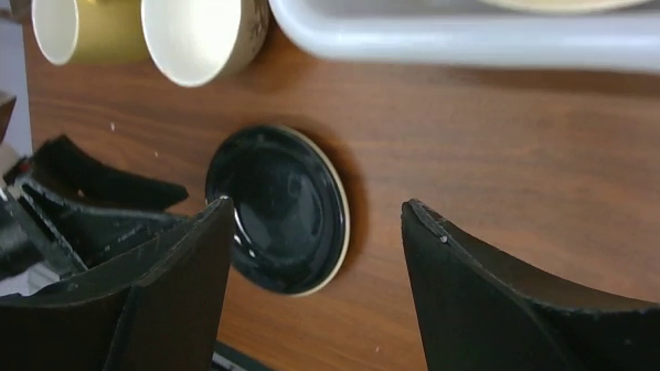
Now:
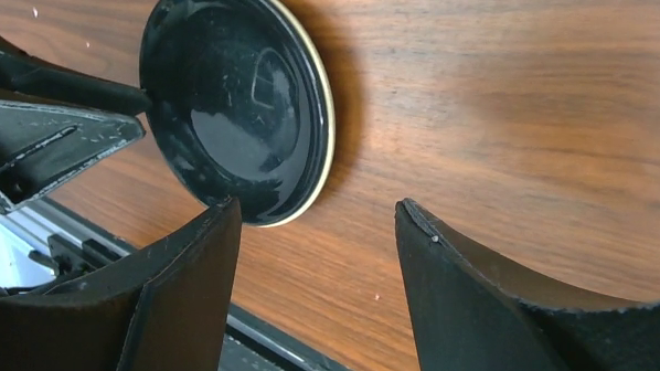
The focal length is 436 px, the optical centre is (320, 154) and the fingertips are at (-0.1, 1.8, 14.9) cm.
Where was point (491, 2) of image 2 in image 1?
[448, 155]
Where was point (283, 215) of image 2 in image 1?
[307, 288]
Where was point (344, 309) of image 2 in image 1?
[352, 361]
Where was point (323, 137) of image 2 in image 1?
[342, 231]
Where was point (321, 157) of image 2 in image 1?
[340, 245]
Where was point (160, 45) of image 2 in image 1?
[224, 164]
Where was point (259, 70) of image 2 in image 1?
[296, 184]
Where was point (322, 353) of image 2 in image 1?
out of view
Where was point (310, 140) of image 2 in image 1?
[332, 233]
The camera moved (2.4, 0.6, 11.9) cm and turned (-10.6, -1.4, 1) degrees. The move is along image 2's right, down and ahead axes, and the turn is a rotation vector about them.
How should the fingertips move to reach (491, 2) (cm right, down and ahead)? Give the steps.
In image 1: (448, 155)
Lens distortion: small
Corrected for the turn = (448, 155) rotated by (10.6, 1.4, -1) degrees = (461, 71)
Parallax in y = 71 - 2 = 69 px
Pixels from centre = 71 - 154 = -83 px
Depth = (focal length * move down - pixels from centre * move ahead) / parallax = (436 * 0.6 - (-83) * 11.9) / 69 = (261.6 - (-987.7)) / 69 = 1249.3 / 69 = 18.1 cm
Right of the camera = (x - centre x) * depth / focal length = (491 - 320) * 18.1 / 436 = 7.1 cm
Down from the camera = (y - centre y) * depth / focal length = (2 - 154) * 18.1 / 436 = -6.3 cm
From the fingertips = (right, down, depth) - fingertips = (7.1, -6.3, 18.1) - (-0.1, 1.8, 14.9) = (7.2, -8.1, 3.2) cm
Between the fingers? no
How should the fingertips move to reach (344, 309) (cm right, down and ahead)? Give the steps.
In image 1: (352, 361)
Lens distortion: small
Corrected for the turn = (352, 361) rotated by (10.6, 1.4, -1) degrees = (363, 269)
Parallax in y = 269 - 309 = -40 px
Pixels from centre = 269 - 154 = 115 px
Depth = (focal length * move down - pixels from centre * move ahead) / parallax = (436 * 0.6 - 115 * 11.9) / (-40) = (261.6 - 1368.5) / (-40) = -1106.9 / (-40) = 27.7 cm
Right of the camera = (x - centre x) * depth / focal length = (344 - 320) * 27.7 / 436 = 1.5 cm
Down from the camera = (y - centre y) * depth / focal length = (309 - 154) * 27.7 / 436 = 9.8 cm
From the fingertips = (right, down, depth) - fingertips = (1.5, 9.8, 27.7) - (-0.1, 1.8, 14.9) = (1.6, 8.0, 12.8) cm
Between the fingers? no
